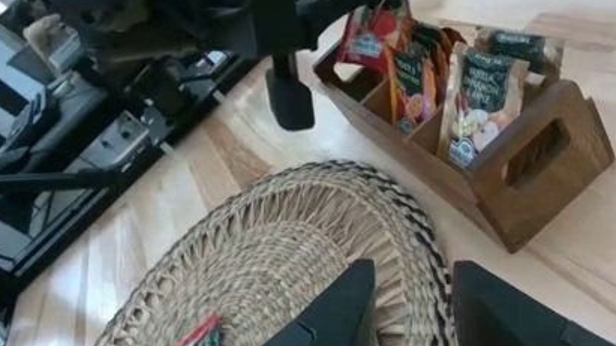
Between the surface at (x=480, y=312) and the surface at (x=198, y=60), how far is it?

Approx. 78.8 cm.

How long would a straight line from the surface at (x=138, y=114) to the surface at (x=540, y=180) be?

Approx. 73.4 cm.

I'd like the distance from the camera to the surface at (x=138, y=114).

Approx. 84.5 cm.

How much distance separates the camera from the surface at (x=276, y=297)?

Approx. 34.6 cm.

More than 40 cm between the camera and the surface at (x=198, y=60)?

Yes.

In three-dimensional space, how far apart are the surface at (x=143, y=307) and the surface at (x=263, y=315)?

Approx. 17.5 cm.

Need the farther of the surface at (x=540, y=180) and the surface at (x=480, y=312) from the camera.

The surface at (x=540, y=180).

